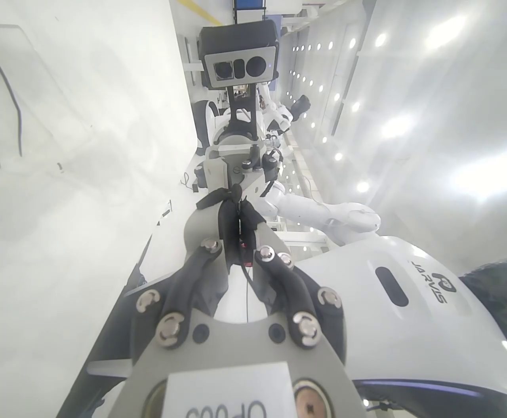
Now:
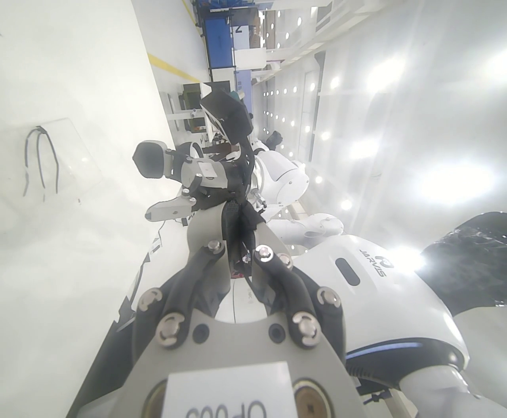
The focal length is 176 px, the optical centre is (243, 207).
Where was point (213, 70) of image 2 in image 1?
[238, 12]
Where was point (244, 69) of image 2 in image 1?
[274, 14]
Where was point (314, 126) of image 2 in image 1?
[345, 94]
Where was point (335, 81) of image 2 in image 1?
[381, 38]
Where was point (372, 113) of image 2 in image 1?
[418, 84]
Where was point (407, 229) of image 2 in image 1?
[424, 221]
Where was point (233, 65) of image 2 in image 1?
[263, 7]
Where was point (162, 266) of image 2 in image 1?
[171, 230]
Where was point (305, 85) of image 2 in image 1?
[343, 40]
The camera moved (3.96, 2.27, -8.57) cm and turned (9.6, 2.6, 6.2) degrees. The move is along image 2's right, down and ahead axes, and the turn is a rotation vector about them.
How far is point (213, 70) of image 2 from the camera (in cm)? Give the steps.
In image 1: (238, 12)
Lens distortion: small
Corrected for the turn = (238, 12) rotated by (-9.6, -2.6, -6.2) degrees = (215, 69)
Shift in x = 215 - 213 = 2 px, too small to triangulate
Depth: about 548.9 cm
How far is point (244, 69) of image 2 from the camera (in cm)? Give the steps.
In image 1: (274, 14)
Lens distortion: small
Corrected for the turn = (274, 14) rotated by (-9.6, -2.6, -6.2) degrees = (246, 68)
Shift in x = 246 - 244 = 2 px, too small to triangulate
Depth: about 571.7 cm
